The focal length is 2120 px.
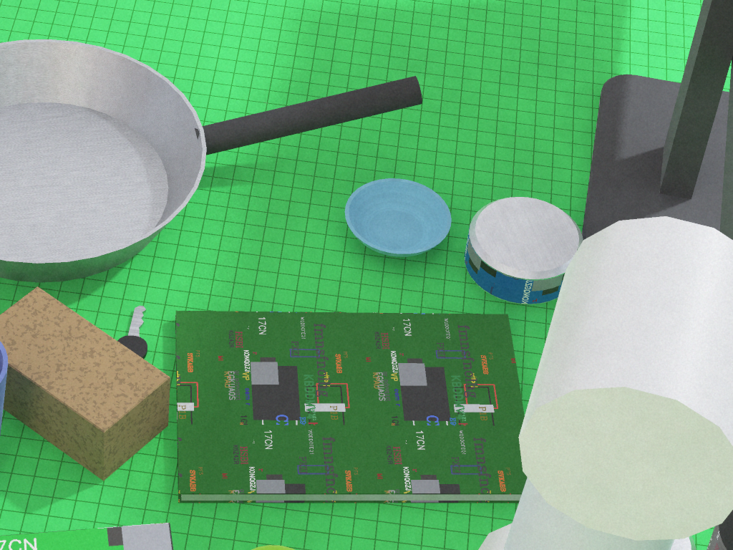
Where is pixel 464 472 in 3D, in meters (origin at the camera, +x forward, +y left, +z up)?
(1.428, -0.066, -0.133)

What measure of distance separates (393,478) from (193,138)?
12.92 inches

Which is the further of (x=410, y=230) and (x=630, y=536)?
(x=410, y=230)

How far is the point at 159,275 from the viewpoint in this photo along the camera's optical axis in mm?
1541

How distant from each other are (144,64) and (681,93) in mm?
410

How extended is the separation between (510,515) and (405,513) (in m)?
0.071

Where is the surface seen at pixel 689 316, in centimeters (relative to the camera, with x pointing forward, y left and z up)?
(92.1, -14.0, -1.8)

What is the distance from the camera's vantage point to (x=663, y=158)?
5.449 ft

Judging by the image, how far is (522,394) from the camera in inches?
58.84

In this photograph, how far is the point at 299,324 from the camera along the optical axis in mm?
1507

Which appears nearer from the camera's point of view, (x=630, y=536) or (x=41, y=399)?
(x=630, y=536)

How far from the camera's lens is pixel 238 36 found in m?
1.733

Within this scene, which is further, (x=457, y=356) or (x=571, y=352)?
(x=457, y=356)

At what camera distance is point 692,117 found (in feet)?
5.179

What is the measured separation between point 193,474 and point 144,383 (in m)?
0.069

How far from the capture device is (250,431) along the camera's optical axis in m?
1.435

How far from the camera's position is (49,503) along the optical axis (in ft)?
4.561
